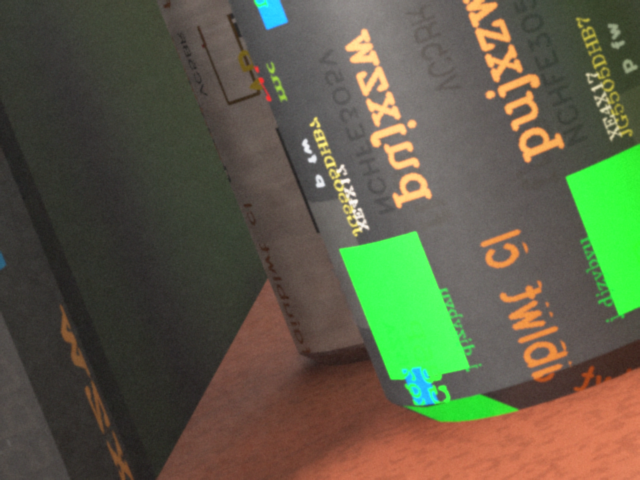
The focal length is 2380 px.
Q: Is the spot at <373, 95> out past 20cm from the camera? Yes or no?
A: yes
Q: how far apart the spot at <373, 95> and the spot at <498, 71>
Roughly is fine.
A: roughly 2cm
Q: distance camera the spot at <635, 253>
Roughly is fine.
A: roughly 42cm
